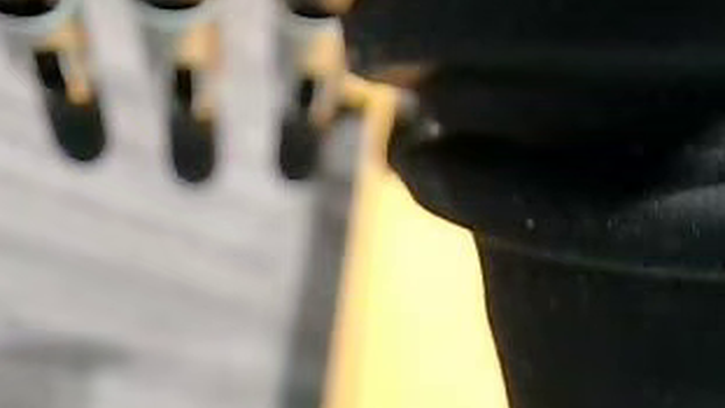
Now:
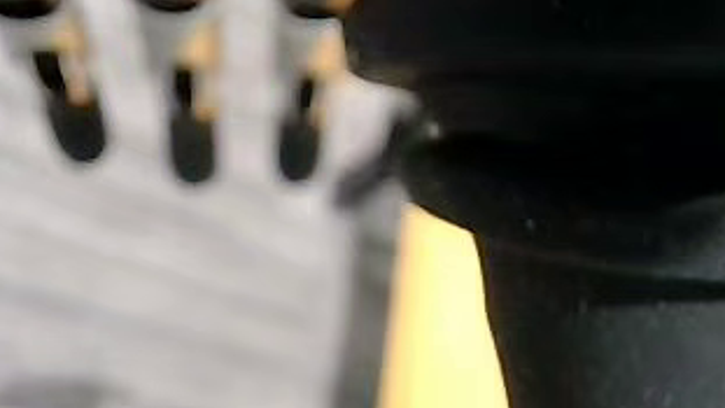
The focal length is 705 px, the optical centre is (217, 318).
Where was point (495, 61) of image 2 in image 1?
on the gripper
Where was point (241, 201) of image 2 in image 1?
hidden
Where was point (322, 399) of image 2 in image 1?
[284, 342]
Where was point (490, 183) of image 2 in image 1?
on the gripper
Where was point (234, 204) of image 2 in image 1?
hidden
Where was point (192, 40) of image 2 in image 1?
on the gripper
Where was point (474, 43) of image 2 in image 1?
on the gripper
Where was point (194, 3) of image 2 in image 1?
on the gripper
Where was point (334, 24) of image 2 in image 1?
on the gripper
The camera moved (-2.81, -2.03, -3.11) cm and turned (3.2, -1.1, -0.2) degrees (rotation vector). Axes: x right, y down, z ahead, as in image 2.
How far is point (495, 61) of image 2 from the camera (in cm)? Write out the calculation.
Same point in image 1: it moves with the camera, so can't triangulate
Depth by eye: about 6.0 cm
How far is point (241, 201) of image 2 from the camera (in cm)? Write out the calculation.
Same point in image 1: hidden, so can't triangulate
Depth by eye: about 71.5 cm
